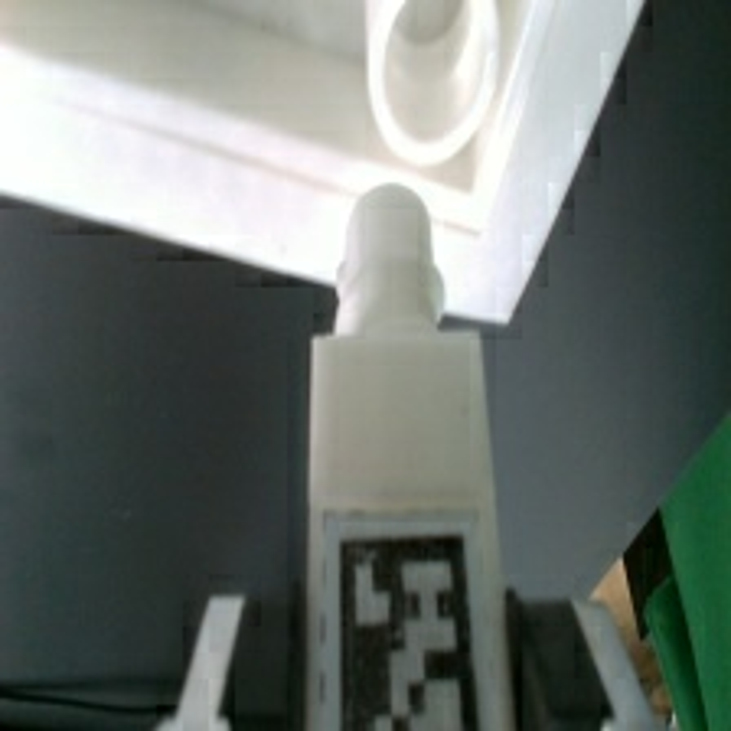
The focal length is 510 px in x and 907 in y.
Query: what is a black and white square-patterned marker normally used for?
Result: it's normally used so a camera can identify and track the thing it's stuck on.
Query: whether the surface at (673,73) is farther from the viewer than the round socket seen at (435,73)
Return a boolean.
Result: True
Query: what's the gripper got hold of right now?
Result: it looks to be holding a white piece with a rounded tip and a black and white marker on it.
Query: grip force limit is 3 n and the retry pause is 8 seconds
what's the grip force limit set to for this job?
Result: the grip force limit is 3 n.
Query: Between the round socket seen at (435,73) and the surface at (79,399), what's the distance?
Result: 6.9 inches.
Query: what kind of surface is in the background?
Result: a plain dark grey surface
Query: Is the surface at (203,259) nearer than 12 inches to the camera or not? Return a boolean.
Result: True
